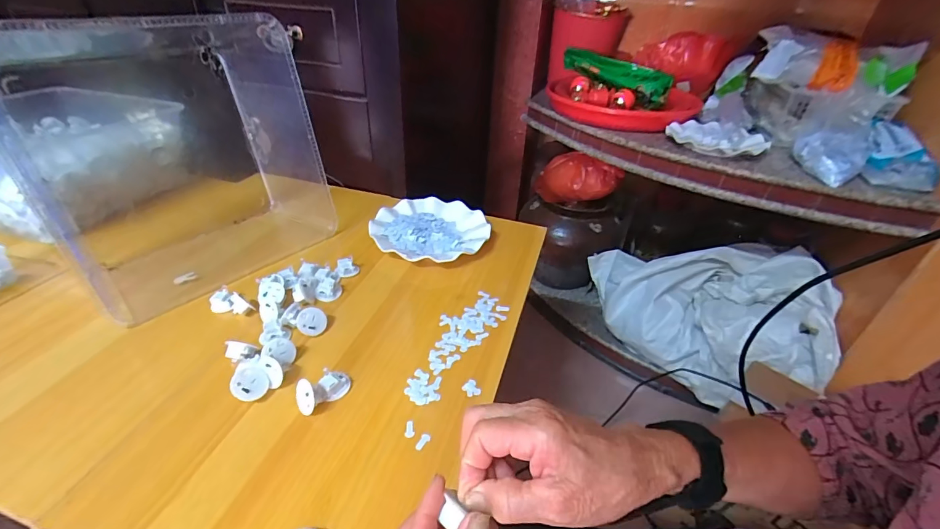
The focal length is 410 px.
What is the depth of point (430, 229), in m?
0.648
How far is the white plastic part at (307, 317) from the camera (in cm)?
47.8
